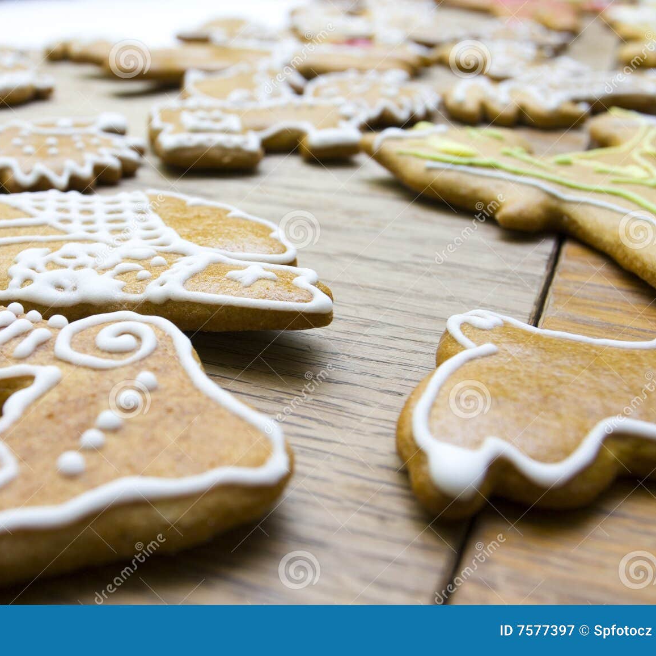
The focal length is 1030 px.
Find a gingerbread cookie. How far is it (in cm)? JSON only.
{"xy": [252, 131], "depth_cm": 36.2}
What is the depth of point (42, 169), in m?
0.325
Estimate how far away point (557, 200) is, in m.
0.311
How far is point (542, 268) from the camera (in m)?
0.298
